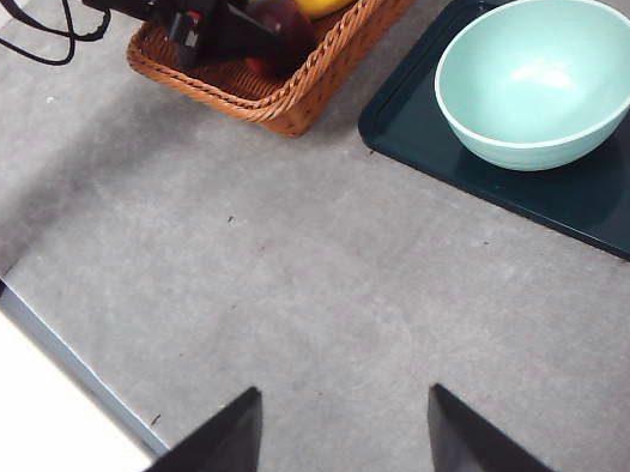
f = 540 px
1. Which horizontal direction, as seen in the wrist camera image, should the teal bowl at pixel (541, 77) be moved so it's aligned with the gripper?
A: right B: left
B
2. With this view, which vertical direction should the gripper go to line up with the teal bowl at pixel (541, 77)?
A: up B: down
A
